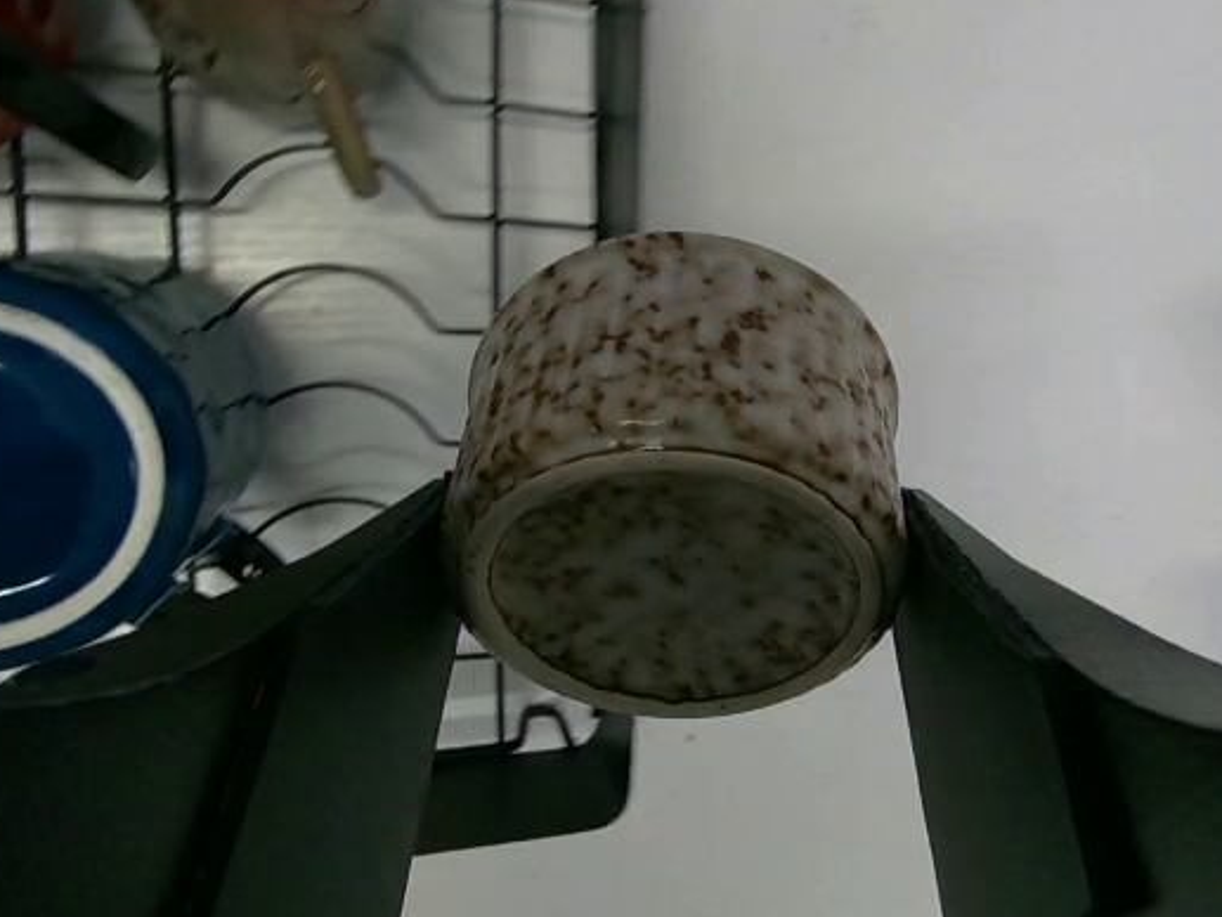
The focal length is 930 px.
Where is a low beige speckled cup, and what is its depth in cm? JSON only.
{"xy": [677, 445], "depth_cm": 10.8}
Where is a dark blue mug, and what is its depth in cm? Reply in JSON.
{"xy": [62, 457], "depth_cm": 18.1}
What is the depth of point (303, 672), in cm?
8.6
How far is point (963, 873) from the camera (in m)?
0.101
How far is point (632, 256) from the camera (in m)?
0.131
